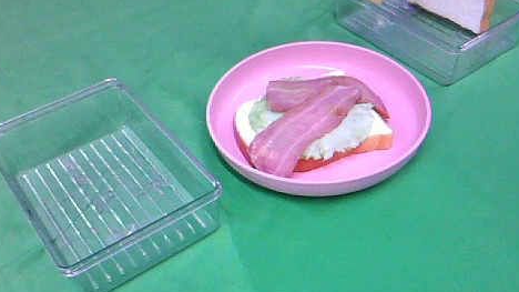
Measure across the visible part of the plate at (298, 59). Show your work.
Physical size: about 20.8 cm
Opposite edges: (206, 118), (430, 118)
Size in the image = 430 - 206 = 224 px
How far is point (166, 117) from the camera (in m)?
0.564
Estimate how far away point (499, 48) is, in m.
0.598
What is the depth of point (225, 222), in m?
0.467
